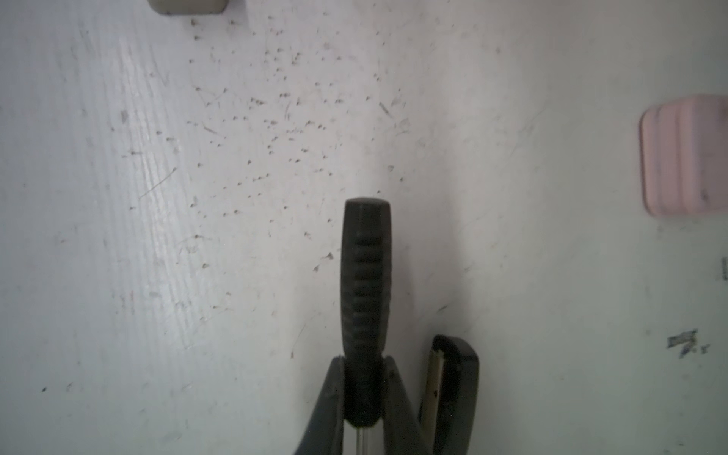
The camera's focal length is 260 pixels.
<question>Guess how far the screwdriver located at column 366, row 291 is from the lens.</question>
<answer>roughly 0.075 meters</answer>
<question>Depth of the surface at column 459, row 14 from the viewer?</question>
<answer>roughly 0.166 meters</answer>
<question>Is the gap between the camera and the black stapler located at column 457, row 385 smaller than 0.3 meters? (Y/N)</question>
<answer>Y</answer>
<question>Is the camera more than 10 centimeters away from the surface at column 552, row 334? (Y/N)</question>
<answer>Y</answer>
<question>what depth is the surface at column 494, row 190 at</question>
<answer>roughly 0.176 meters</answer>
